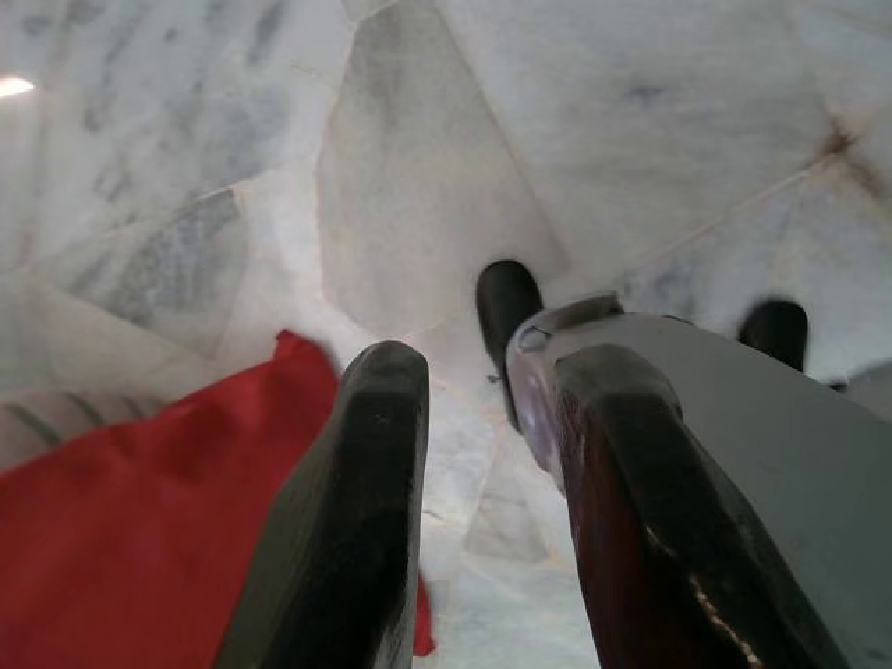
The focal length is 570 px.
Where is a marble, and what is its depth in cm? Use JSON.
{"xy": [425, 198], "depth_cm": 62.2}
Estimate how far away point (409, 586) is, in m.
0.06
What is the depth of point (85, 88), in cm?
62.7
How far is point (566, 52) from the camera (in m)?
0.60
